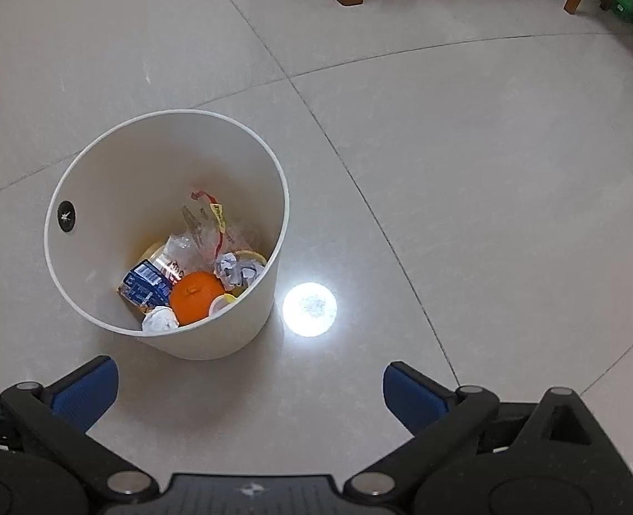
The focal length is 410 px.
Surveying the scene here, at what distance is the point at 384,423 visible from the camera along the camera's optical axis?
53.3 cm

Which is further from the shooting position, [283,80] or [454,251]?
[283,80]

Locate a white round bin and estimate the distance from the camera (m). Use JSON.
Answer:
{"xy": [100, 174], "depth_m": 0.403}

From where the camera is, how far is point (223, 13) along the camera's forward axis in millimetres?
871

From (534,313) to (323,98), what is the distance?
548 millimetres

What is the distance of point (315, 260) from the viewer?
0.627 metres

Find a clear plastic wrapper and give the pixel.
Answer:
(200, 224)

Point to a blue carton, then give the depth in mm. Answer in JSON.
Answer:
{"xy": [142, 281], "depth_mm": 474}

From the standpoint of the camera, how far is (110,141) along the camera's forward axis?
0.390 metres

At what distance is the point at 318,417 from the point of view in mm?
531

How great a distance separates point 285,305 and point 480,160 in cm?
46.4

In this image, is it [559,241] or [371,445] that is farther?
[559,241]

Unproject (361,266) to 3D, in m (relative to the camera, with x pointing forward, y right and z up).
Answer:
(0.628, 0.070, -0.014)

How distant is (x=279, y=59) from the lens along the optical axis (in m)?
0.803

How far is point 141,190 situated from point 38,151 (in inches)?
16.99

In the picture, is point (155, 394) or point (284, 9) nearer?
point (155, 394)

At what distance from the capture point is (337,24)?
872 mm

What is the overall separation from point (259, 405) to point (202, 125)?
0.364m

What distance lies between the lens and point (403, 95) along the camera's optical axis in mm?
784

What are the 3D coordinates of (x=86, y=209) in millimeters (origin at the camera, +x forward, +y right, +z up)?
(401, -250, 56)
